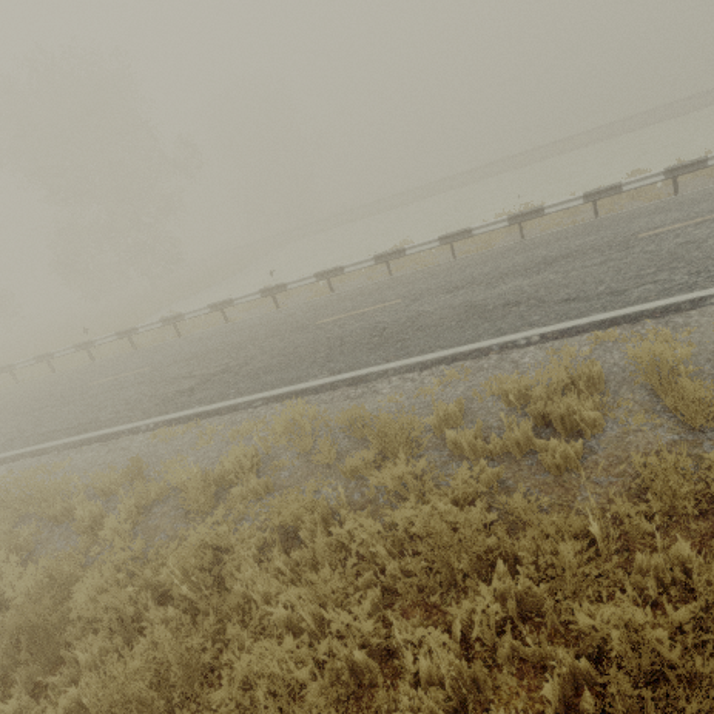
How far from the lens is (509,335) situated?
315 inches

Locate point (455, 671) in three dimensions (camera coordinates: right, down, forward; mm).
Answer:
(662, 2109, 3237)

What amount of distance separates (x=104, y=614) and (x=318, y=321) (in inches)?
342

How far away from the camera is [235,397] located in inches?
378

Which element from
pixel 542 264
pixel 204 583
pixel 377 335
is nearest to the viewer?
pixel 204 583

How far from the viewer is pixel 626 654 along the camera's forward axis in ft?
9.74

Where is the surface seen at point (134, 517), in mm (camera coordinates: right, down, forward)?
(-3052, 2210, 6761)

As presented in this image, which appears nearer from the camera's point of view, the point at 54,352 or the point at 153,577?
the point at 153,577

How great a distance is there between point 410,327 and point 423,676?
711 centimetres

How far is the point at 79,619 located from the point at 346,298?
10447mm

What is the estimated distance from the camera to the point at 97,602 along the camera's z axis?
522cm

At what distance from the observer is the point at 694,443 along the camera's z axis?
4617mm

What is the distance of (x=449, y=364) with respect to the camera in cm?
802

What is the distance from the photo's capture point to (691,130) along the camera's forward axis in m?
31.8

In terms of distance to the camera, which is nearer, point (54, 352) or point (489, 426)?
point (489, 426)

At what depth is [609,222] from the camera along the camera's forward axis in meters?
12.3

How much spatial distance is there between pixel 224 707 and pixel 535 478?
11.0 feet

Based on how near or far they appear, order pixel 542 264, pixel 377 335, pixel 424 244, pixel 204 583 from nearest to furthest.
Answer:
pixel 204 583 < pixel 377 335 < pixel 542 264 < pixel 424 244

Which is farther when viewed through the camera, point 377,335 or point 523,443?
point 377,335

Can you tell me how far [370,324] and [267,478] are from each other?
5.33 metres
